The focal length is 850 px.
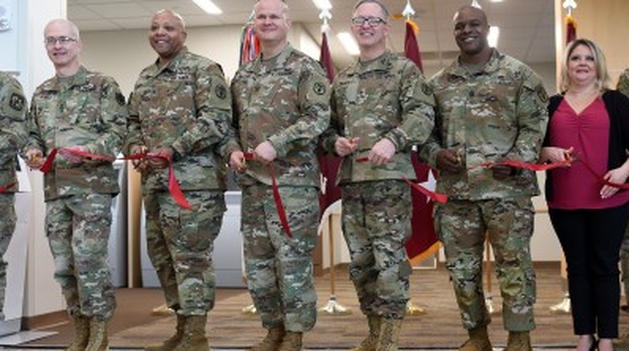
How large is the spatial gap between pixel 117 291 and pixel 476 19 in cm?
700

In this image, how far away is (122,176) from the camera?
10.6 m

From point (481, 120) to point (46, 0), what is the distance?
3.54 m

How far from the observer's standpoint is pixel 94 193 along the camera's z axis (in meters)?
3.99

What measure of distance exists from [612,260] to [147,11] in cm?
918

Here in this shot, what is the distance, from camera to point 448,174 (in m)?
3.80

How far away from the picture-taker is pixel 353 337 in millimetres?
5064

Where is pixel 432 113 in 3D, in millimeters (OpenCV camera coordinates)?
(516, -273, 3715)

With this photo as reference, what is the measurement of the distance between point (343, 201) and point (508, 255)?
2.58 ft

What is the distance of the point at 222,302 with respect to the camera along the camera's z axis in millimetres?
8025

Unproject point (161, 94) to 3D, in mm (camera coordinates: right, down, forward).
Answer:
(-712, -379, 4014)

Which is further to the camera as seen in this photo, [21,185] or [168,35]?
[21,185]

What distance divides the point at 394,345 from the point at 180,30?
176 cm

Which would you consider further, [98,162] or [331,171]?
[331,171]

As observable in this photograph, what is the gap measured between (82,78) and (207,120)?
0.72 meters

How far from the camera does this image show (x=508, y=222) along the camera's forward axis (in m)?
3.67

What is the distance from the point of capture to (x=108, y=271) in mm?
4069

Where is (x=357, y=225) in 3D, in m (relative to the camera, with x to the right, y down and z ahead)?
(0.20, 0.22, 3.81)

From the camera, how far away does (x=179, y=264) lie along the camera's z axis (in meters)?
3.96

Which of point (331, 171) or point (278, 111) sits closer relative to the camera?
point (278, 111)

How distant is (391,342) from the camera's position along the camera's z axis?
3.76 metres
